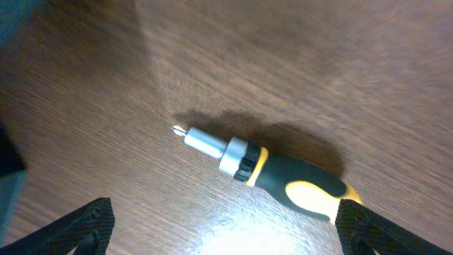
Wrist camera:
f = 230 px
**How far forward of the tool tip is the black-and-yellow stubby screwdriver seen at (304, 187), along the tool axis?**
1.2 inches

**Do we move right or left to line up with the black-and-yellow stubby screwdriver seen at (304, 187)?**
right

